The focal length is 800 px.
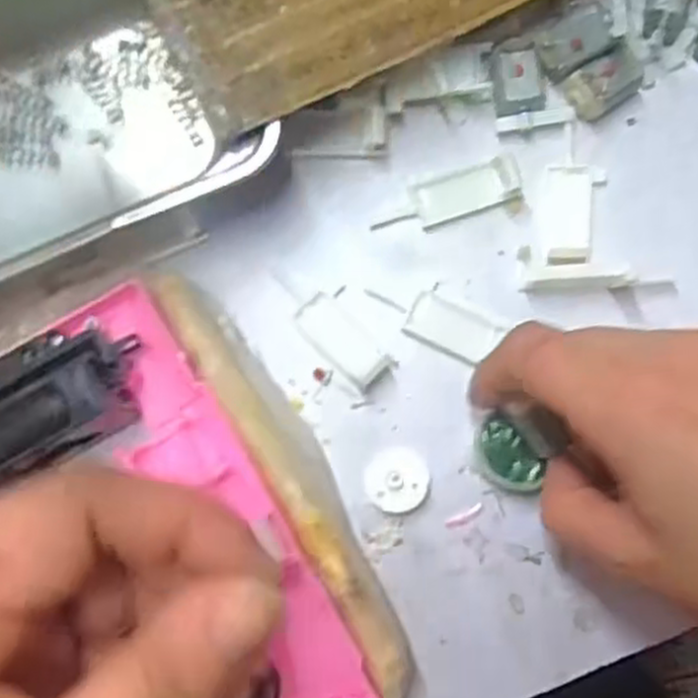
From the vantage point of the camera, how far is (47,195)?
0.31 metres

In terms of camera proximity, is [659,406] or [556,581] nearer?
[659,406]

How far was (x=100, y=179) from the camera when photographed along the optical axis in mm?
313

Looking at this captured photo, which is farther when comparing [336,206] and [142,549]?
[336,206]

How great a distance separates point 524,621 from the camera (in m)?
0.29

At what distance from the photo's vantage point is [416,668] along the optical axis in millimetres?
292

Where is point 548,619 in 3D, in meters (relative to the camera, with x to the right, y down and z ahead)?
(0.073, 0.100, 0.294)

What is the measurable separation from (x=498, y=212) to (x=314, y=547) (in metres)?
0.15

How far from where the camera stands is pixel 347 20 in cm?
28.3

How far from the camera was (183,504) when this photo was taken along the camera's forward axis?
0.511 ft

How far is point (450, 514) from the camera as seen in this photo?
0.985ft

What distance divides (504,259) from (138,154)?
150 mm

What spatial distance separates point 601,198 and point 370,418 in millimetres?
127

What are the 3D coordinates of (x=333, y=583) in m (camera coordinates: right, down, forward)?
(-0.005, 0.076, 0.257)

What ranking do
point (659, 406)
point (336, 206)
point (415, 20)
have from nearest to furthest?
point (659, 406) → point (415, 20) → point (336, 206)

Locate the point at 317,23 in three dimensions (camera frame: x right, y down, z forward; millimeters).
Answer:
(-11, -116, 282)

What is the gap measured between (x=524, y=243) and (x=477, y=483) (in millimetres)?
95

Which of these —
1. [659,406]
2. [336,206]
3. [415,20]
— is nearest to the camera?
[659,406]

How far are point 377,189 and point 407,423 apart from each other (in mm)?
94

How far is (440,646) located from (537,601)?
0.04 metres

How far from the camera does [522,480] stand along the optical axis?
0.29 metres

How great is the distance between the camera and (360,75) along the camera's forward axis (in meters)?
0.28

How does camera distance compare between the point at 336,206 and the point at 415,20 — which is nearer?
the point at 415,20
